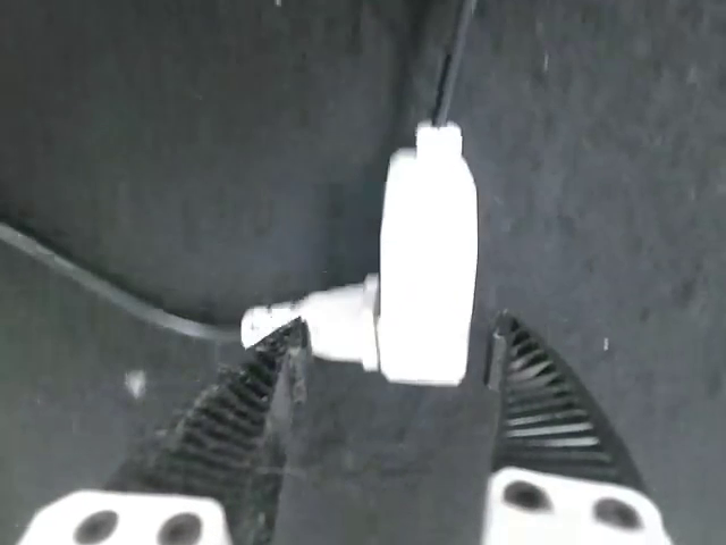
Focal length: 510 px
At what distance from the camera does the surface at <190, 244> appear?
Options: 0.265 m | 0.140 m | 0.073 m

0.140 m

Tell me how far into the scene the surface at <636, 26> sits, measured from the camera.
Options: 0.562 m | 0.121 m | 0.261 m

0.121 m

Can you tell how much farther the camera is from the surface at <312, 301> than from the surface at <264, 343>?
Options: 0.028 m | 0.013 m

0.028 m

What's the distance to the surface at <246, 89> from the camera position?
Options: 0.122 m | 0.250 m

0.122 m

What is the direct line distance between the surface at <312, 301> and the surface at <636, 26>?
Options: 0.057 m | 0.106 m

0.106 m

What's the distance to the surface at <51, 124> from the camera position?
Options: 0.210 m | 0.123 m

0.123 m

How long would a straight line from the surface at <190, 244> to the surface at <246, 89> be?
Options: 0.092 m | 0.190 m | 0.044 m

0.044 m

